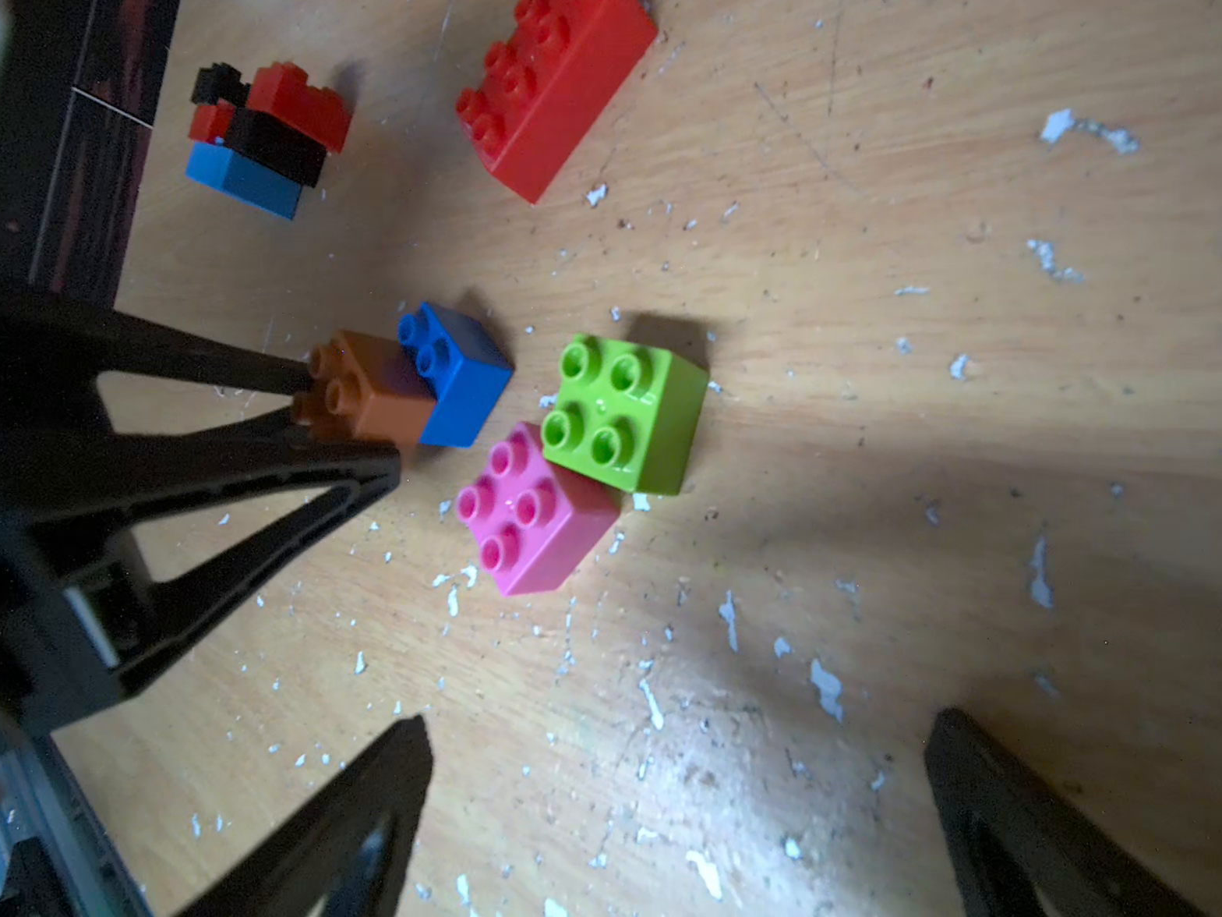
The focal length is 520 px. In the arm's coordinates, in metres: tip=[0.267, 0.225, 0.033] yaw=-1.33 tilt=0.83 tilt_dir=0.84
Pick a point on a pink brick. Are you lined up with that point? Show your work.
Pink brick: pixel (533, 509)
Where the gripper would land if it went straight down: (730, 707)
Gap right in the image ≈ -0.044 m
Gap up in the image ≈ 0.042 m
Image right, in the arm's axes = (cos(yaw), sin(yaw)) = (cos(-1.33), sin(-1.33)) = (0.238, -0.971)
Image up, in the arm's axes = (-sin(yaw), cos(yaw)) = (0.971, 0.238)
Move = gap right · image right + gap up · image up = -0.044 · (0.238, -0.971) + 0.042 · (0.971, 0.238) = (0.030, 0.053) m
New position = tip + move = (0.267, 0.225) + (0.030, 0.053) = (0.297, 0.278) m
Length of the move = √(0.030² + 0.053²) = 0.061 m
Lined up (within 0.02 m)? 0.061 ≥ 0.02, so no
